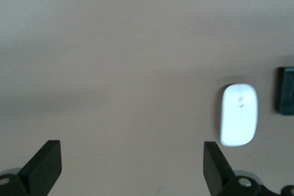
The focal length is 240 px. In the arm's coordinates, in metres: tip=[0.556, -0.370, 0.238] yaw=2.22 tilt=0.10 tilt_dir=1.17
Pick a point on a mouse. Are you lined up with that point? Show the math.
Mouse: pixel (239, 114)
Spot straight below the gripper: (134, 75)
Gap right in the picture ≈ 0.173 m
Gap up in the picture ≈ -0.068 m
Picture right, in the arm's axes = (cos(yaw), sin(yaw)) = (cos(2.22), sin(2.22)) = (-0.605, 0.797)
Picture up, in the arm's axes = (-sin(yaw), cos(yaw)) = (-0.797, -0.605)
Move = gap right * picture right + gap up * picture up = 0.173 * (-0.605, 0.797) + (-0.068) * (-0.797, -0.605) = (-0.050, 0.179) m
New position = tip + move = (0.556, -0.370) + (-0.050, 0.179) = (0.506, -0.191) m
Distance to move = sqrt((-0.050)^2 + 0.179^2) = 0.186 m
Lined up (within 0.02 m)? 0.186 >= 0.02, so no
